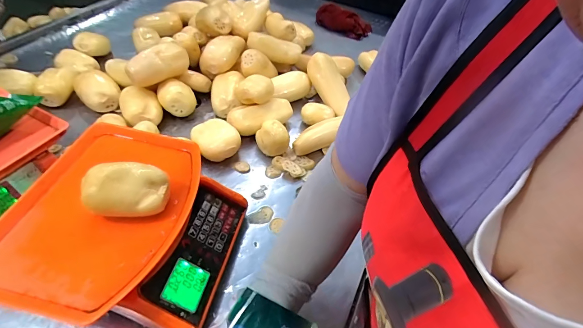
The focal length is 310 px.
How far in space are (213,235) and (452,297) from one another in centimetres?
37.5

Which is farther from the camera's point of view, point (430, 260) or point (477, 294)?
point (430, 260)

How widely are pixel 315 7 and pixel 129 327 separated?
51.30 inches

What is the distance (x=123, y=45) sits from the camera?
38.07 inches

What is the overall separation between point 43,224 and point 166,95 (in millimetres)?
367

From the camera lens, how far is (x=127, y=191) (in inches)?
16.12

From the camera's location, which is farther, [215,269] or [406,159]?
[215,269]

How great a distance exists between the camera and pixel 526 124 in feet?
0.588

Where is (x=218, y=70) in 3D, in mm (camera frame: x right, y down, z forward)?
(-180, -231, 769)

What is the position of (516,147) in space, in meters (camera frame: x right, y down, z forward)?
(0.131, -0.010, 0.183)

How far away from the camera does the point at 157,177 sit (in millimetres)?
434

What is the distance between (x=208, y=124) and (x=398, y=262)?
0.537m

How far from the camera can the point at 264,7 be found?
2.867 feet

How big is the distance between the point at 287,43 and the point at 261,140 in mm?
309

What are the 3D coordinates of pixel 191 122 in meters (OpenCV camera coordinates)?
(-0.234, -0.097, 0.731)

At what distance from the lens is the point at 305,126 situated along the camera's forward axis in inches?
30.24

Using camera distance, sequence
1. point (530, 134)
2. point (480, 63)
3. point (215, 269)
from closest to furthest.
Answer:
point (530, 134) → point (480, 63) → point (215, 269)

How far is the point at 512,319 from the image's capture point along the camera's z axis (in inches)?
6.92

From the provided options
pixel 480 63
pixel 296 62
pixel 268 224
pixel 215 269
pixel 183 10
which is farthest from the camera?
pixel 183 10

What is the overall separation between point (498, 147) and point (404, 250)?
0.097 m

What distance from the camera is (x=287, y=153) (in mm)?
690

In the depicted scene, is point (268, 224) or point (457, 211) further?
point (268, 224)

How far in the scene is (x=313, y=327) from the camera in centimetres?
38.9
